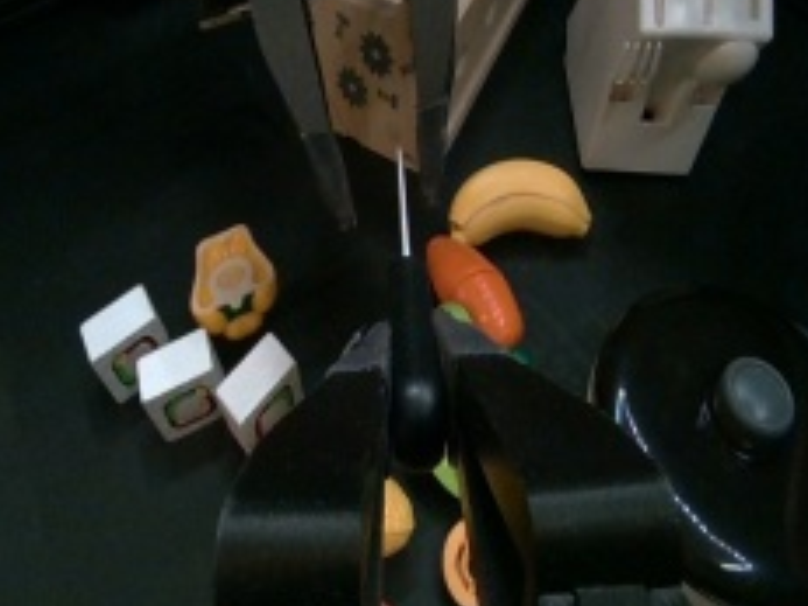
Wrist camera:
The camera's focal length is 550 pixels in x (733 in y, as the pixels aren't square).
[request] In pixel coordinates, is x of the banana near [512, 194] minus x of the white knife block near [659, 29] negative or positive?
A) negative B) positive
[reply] A
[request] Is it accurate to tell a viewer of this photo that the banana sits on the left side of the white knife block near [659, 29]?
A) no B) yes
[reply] B
